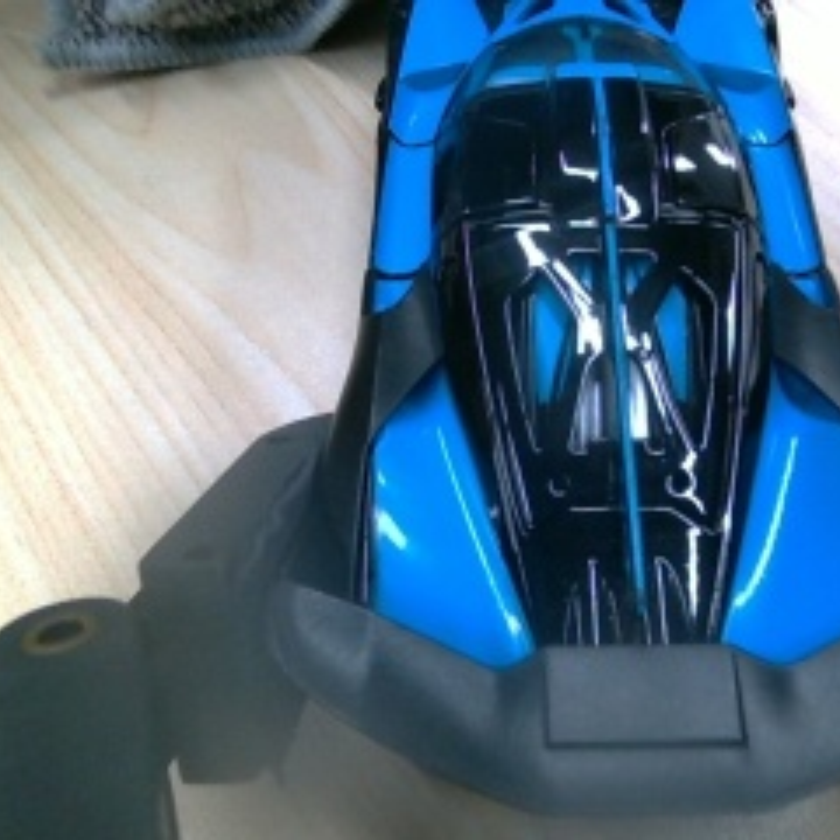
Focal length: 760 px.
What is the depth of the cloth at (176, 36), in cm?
15.3
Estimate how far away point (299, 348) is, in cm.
12.3
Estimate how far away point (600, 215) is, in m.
0.081
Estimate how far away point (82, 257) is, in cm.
13.4
